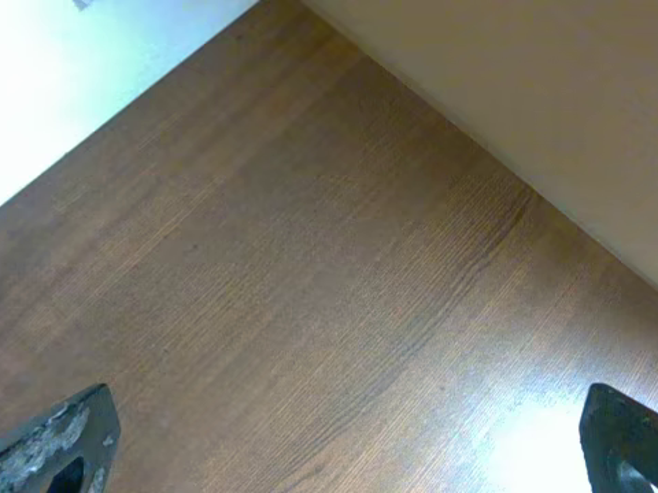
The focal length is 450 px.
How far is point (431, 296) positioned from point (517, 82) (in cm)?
22.5

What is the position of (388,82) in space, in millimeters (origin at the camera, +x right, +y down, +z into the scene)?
(73, -199, 534)

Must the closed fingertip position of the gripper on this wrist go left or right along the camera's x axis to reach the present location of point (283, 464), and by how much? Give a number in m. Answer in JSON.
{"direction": "left", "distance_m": 0.047}

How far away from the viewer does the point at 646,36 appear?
0.963 ft

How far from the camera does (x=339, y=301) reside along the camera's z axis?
1.507 feet

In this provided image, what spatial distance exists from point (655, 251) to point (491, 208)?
0.168 metres

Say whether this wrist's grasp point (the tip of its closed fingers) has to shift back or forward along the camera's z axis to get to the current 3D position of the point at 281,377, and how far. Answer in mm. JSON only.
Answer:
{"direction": "forward", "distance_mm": 343}

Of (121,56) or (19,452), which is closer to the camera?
(19,452)

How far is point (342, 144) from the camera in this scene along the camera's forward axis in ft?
1.672

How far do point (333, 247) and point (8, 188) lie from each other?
0.342m

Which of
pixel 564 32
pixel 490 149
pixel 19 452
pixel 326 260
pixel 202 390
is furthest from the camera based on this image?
pixel 490 149

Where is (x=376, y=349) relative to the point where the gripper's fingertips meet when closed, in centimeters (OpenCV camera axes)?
(4.3, 7.0, 35.1)

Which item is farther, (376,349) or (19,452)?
(376,349)

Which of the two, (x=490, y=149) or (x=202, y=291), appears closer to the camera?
(x=202, y=291)

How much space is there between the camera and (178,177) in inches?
19.46

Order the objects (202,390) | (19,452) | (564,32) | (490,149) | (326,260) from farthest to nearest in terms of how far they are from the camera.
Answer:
1. (490,149)
2. (326,260)
3. (202,390)
4. (564,32)
5. (19,452)

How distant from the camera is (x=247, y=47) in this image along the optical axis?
21.39 inches

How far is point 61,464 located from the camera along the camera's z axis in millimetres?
73

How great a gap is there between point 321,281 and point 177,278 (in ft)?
0.482

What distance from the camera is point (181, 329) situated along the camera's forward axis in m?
0.449

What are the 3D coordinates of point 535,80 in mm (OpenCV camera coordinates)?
(187, -151, 389)

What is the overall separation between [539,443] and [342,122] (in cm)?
39.9

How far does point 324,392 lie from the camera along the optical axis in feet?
1.426

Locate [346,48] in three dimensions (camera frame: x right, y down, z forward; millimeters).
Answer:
(22, -245, 546)

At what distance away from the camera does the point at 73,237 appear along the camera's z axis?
1.553 feet

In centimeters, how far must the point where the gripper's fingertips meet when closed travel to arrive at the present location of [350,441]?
36.1

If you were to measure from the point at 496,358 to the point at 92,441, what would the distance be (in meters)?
0.430
